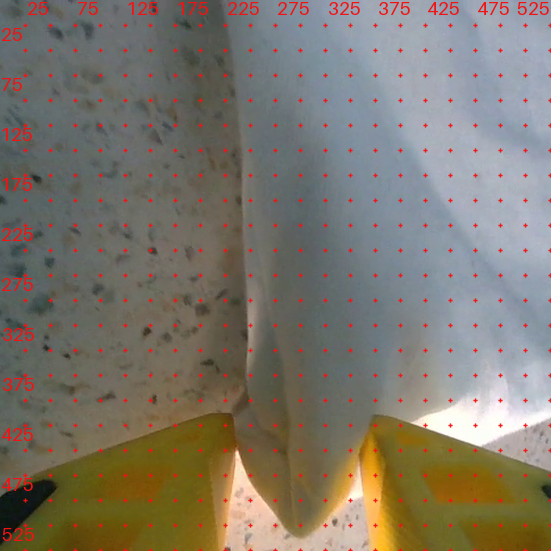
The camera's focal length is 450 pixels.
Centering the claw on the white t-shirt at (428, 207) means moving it 3.3 centimeters to the right and 3.6 centimeters up.
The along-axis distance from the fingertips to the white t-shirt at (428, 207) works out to 4.3 centimeters.
